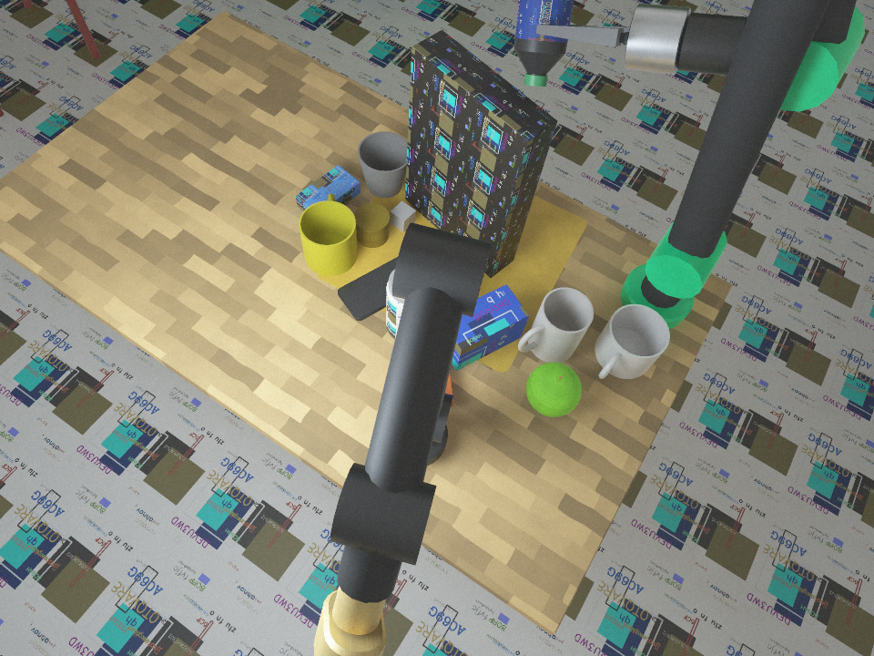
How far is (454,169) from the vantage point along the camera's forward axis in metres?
0.983

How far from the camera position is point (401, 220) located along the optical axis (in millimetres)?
1106

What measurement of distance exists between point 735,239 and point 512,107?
1.549m

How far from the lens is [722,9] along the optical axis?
267.0 cm

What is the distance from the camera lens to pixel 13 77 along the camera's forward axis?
2.218 m

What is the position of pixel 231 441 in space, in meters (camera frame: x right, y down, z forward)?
(-0.531, 0.293, 1.692)

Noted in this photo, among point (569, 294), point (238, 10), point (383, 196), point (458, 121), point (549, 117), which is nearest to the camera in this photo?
point (549, 117)

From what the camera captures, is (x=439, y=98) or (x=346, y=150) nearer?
(x=439, y=98)

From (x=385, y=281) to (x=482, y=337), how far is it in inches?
8.27

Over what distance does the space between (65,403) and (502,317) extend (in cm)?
131.0

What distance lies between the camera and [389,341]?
1.032 m

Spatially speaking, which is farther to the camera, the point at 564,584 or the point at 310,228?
the point at 310,228

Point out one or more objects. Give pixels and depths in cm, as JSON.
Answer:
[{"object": "mug", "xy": [329, 230], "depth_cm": 111.1}]

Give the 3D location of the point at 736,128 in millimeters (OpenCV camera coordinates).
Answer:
(342, -227, 747)

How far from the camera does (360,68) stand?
2359 mm

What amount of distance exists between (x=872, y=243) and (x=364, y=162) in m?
1.862

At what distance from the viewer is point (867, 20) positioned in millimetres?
2706

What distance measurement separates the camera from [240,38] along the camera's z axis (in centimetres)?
132.4
